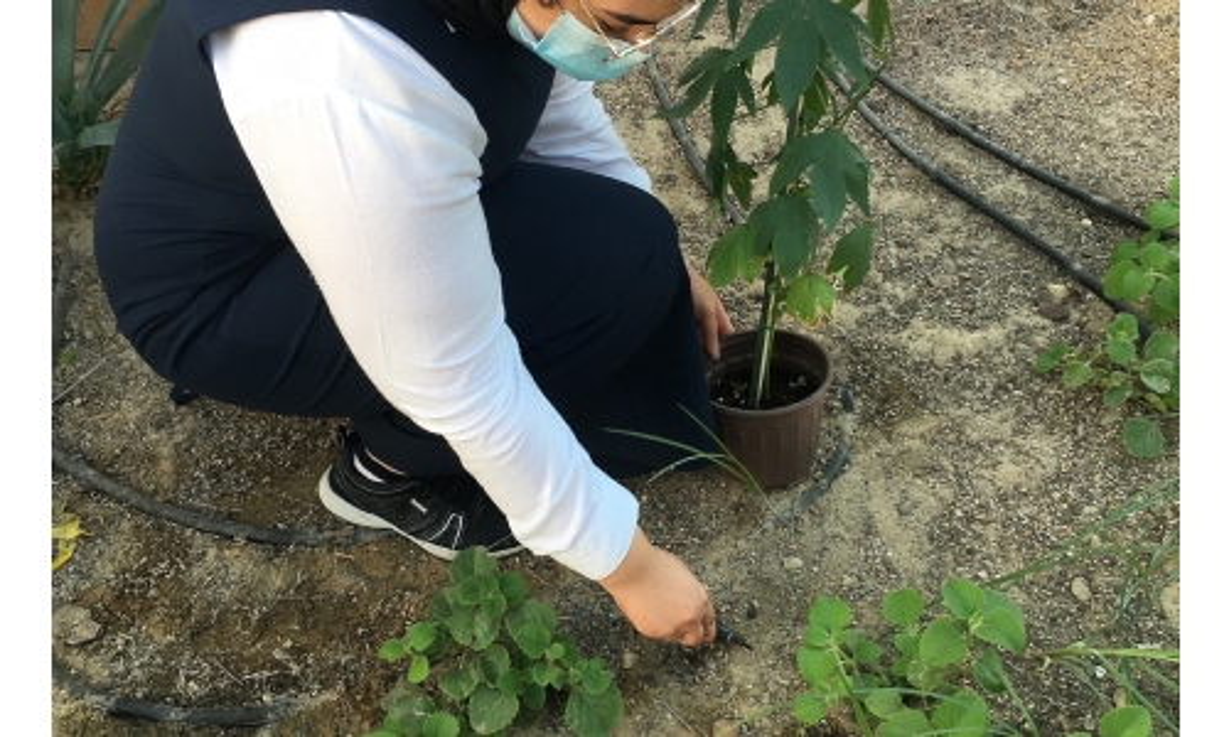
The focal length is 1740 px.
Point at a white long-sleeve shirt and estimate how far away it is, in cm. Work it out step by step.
Location: (421, 249)
Opposite edges: (293, 13), (603, 573)
Span in pixels = sqrt((603 - 293)^2 + (573 - 13)^2) = 640 px
True span: about 52.3 cm
Depth = focal length * true span / span in pixels = 1740 * 52.3 / 640 = 142.2 cm
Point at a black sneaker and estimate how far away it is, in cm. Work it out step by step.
Location: (419, 507)
Opposite edges: (320, 477), (522, 546)
Span in pixels = sqrt((522 - 320)^2 + (546 - 477)^2) = 213 px
True span: about 23.7 cm
Depth = focal length * true span / span in pixels = 1740 * 23.7 / 213 = 193.6 cm
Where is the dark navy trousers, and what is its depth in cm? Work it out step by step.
Location: (551, 305)
Opposite edges: (129, 335), (694, 320)
Span in pixels = sqrt((694 - 129)^2 + (335 - 320)^2) = 565 px
True span: about 57.4 cm
Depth = focal length * true span / span in pixels = 1740 * 57.4 / 565 = 176.8 cm
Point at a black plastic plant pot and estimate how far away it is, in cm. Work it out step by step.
Location: (780, 413)
Opposite edges: (753, 332), (777, 487)
Span in pixels = sqrt((777 - 753)^2 + (487 - 332)^2) = 157 px
True span: about 17.6 cm
Depth = focal length * true span / span in pixels = 1740 * 17.6 / 157 = 195.1 cm
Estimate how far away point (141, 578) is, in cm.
193.1
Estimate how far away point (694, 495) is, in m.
2.00
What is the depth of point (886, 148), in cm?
250.5
